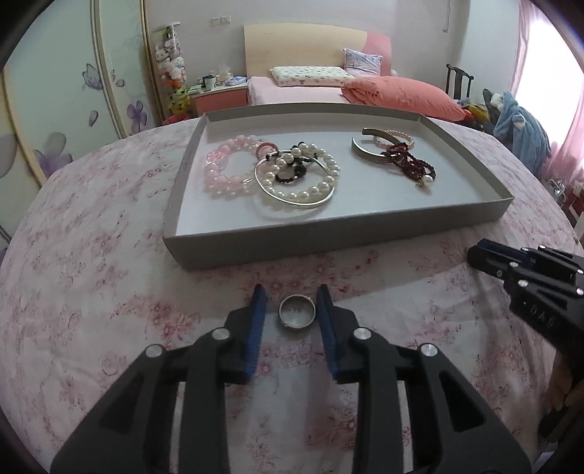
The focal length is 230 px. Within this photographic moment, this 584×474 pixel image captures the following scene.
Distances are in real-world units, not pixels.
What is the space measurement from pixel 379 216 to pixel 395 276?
44mm

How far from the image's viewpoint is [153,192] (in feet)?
0.628

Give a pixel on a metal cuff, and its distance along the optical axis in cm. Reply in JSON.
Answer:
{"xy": [365, 153], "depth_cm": 22.0}

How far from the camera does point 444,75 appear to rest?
5.918 ft

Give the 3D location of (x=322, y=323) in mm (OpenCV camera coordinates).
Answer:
(14, 39, 97)

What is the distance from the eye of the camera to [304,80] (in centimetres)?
141.7

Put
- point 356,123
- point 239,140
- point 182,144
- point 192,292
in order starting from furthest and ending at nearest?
point 356,123, point 182,144, point 239,140, point 192,292

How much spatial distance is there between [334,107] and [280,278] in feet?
0.801

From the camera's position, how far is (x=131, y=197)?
18.8cm

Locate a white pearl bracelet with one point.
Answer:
(310, 182)

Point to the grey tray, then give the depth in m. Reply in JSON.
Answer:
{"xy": [329, 237], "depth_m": 0.134}

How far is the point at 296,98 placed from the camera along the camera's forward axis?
4.027ft

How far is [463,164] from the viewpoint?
0.726 ft

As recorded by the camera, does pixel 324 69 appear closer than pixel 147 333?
No

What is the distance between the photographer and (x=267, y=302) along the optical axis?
0.127m

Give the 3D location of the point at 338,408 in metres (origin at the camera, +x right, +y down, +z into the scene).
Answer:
(0.024, 0.087, 0.088)

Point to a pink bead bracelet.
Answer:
[223, 171]

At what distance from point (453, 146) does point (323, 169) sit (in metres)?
0.207

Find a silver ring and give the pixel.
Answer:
[296,316]

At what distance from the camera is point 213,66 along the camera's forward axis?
1514 mm

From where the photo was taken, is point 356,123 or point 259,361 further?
point 356,123

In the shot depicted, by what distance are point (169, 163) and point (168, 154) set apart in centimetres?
2.6

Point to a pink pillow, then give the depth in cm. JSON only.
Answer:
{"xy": [402, 98], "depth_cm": 92.7}
